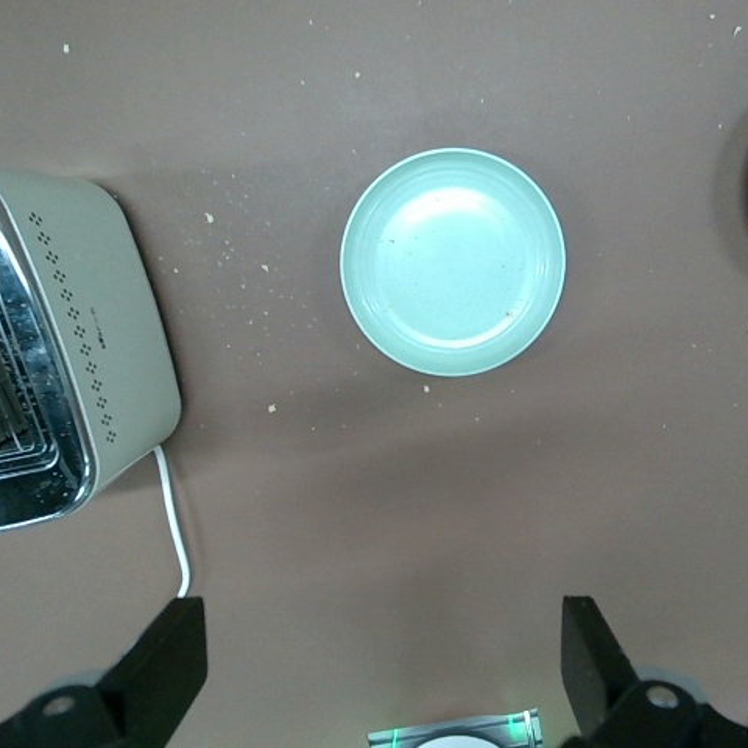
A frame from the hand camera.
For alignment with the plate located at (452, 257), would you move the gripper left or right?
right
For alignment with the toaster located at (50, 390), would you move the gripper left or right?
left
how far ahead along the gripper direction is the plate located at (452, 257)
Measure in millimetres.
398 millimetres
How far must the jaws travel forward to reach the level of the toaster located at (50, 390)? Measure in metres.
0.237 metres
